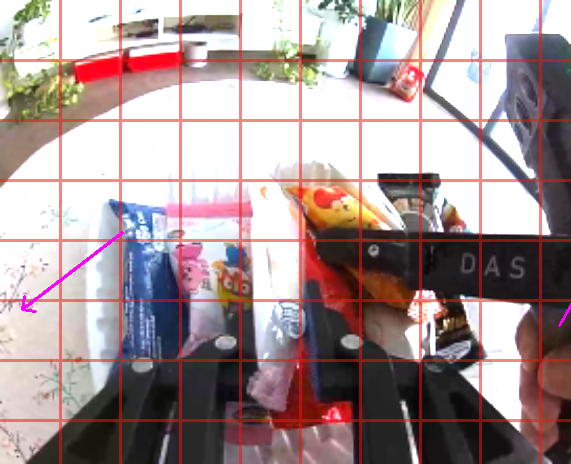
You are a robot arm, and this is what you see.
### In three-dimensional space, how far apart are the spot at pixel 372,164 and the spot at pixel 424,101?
236.0 cm

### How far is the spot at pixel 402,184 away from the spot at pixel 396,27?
203.4 cm

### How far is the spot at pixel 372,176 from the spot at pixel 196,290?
18.3 cm

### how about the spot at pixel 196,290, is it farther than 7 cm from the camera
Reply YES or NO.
YES

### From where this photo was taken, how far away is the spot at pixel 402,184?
18.4 cm

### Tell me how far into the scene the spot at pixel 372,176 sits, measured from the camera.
23.0 cm

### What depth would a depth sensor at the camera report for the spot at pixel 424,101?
197.3 cm

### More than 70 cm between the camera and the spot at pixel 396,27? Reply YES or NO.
YES

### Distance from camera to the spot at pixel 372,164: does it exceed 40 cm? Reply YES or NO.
NO

